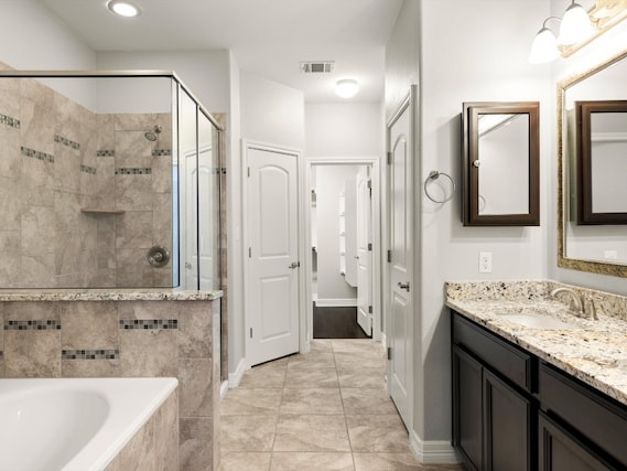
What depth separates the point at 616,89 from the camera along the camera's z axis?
1.71 metres

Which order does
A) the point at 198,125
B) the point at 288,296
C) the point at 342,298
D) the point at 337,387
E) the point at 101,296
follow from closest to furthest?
the point at 101,296 < the point at 198,125 < the point at 337,387 < the point at 288,296 < the point at 342,298

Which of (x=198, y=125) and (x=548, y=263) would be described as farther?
(x=198, y=125)

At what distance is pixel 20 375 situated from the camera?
191 centimetres

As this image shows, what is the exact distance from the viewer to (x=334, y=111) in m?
4.68

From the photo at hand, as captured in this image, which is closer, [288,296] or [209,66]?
[209,66]

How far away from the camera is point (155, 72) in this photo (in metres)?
2.07

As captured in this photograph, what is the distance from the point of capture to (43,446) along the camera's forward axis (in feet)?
5.35

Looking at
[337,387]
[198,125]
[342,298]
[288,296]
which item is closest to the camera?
[198,125]

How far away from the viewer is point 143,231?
2700 mm

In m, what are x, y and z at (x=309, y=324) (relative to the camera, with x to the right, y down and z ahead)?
(-0.05, 0.98, 4.40)

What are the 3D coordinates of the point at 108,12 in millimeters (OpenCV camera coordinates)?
(-1412, -1533, 2732)

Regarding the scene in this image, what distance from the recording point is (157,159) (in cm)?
277

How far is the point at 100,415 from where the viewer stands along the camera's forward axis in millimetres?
1659

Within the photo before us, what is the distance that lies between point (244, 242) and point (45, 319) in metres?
1.87

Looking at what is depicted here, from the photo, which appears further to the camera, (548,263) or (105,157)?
(105,157)

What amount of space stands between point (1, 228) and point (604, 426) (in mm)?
2616

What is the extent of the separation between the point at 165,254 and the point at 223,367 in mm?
1334

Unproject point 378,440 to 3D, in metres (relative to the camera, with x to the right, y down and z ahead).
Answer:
(0.39, 1.24, 2.43)

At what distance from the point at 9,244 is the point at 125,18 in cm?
176

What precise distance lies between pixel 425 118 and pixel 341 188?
5050 millimetres

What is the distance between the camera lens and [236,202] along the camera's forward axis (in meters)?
3.46

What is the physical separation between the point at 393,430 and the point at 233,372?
140 cm
